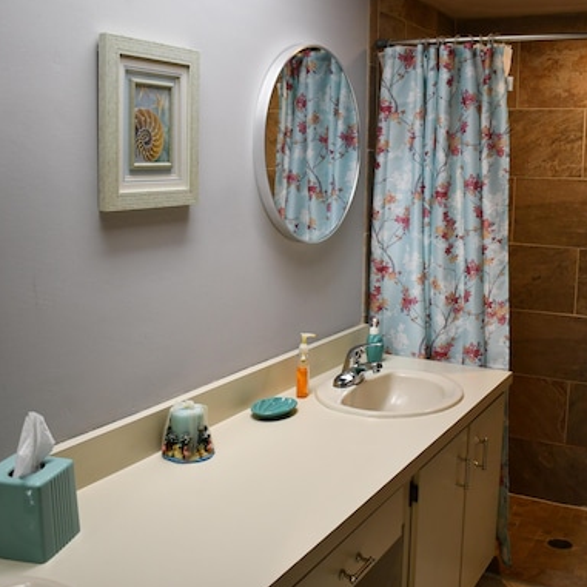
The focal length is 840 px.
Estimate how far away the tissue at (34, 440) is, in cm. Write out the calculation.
Opposite edges: (36, 412), (20, 478)
Actual size ≈ 12.3 cm
Apparent size = √((36 − 20)² + (478 − 412)²) = 68 px
Depth = focal length × actual size / apparent size = 840 × 12.3 / 68 = 151.9 cm
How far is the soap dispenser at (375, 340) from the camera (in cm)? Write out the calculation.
Opposite edges: (375, 316), (372, 363)
Actual size ≈ 15.9 cm
Apparent size = √((375 − 372)² + (363 − 316)²) = 47 px
Depth = focal length × actual size / apparent size = 840 × 15.9 / 47 = 284.2 cm
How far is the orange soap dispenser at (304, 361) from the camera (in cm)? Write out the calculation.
Opposite edges: (307, 332), (301, 398)
Actual size ≈ 19.5 cm
Apparent size = √((307 − 301)² + (398 − 332)²) = 66 px
Depth = focal length × actual size / apparent size = 840 × 19.5 / 66 = 248.2 cm
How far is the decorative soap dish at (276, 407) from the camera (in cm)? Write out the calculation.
Opposite edges: (250, 411), (297, 404)
Actual size ≈ 13.0 cm
Apparent size = √((297 − 250)² + (411 − 404)²) = 48 px
Depth = focal length × actual size / apparent size = 840 × 13.0 / 48 = 227.5 cm
